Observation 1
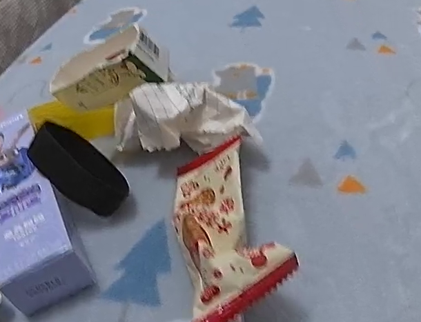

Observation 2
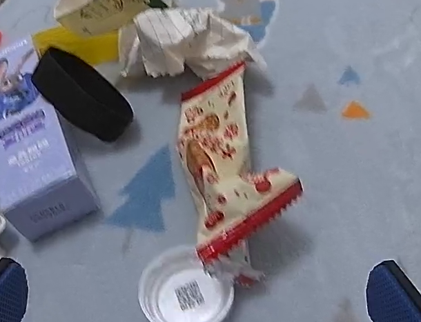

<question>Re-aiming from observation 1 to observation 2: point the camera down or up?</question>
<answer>Down</answer>
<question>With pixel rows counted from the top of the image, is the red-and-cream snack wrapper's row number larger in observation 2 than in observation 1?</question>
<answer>No</answer>
